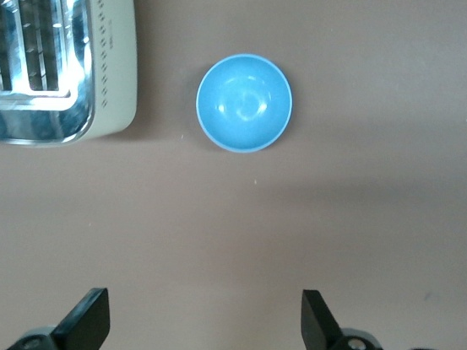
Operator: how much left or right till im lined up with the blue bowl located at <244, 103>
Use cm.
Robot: Right: 3.8 centimeters.
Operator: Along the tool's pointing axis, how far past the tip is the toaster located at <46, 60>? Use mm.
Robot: Approx. 228 millimeters.
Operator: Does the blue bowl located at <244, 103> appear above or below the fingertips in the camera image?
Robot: Above.
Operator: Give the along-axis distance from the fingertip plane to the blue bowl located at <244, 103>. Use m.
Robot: Approx. 0.347 meters.
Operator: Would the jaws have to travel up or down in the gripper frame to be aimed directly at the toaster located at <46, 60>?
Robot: Up.
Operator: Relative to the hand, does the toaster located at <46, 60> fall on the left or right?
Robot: Left.
